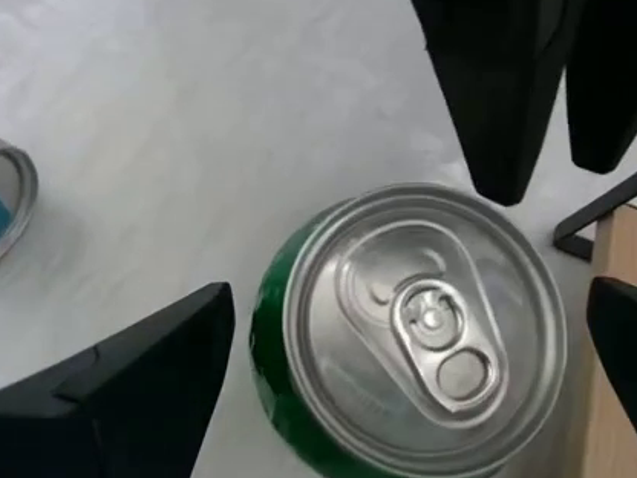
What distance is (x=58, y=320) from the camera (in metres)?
0.20

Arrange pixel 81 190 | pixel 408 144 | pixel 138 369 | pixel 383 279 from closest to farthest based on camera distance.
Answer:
pixel 138 369
pixel 383 279
pixel 81 190
pixel 408 144

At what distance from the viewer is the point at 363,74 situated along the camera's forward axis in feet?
0.85

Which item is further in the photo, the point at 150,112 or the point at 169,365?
the point at 150,112

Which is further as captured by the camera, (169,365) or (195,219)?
(195,219)

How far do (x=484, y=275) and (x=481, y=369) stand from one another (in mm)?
19

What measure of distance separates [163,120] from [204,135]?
2.0cm

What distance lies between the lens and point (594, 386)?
17.0 cm

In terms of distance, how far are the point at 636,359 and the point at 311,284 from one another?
0.198 ft

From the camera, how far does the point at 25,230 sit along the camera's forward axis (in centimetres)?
21.2

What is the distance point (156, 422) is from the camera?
8.2 cm

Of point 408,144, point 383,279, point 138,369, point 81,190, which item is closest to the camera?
point 138,369

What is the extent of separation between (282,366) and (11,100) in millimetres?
210

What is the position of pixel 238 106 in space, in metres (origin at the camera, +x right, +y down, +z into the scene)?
(-0.038, -0.064, 0.244)

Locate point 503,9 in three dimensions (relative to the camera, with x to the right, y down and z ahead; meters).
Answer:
(0.034, -0.042, 0.087)

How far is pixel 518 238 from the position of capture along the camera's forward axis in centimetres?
10.3

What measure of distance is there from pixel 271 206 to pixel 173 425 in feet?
0.49

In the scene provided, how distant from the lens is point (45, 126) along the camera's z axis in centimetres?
23.0

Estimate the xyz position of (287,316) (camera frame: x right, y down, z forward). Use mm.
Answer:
(-6, 14, 94)

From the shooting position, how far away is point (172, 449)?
0.09 meters

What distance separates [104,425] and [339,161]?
186 millimetres

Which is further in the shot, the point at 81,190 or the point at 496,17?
the point at 81,190

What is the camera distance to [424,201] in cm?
10.2
